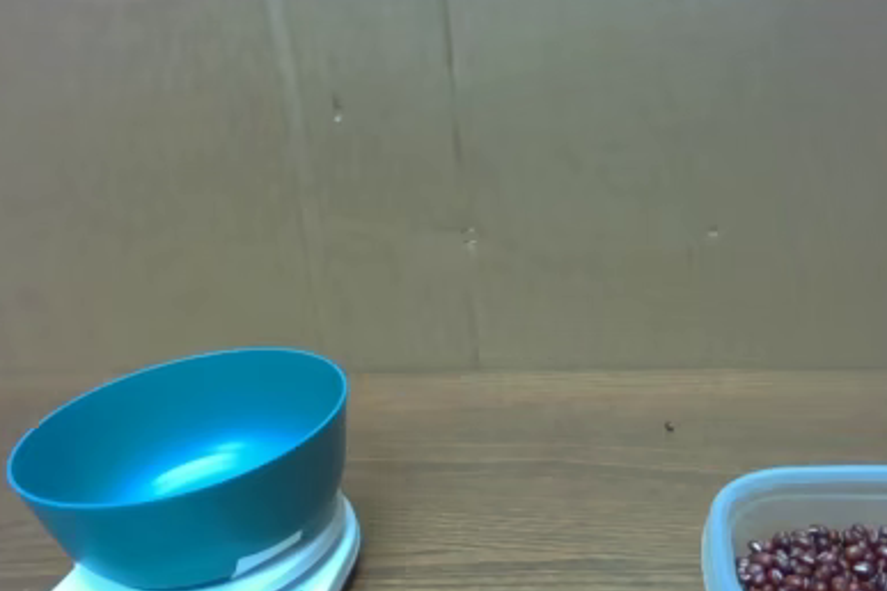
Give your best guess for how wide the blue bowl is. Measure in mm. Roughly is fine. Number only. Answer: 139
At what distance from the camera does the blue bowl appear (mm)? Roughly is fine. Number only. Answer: 315
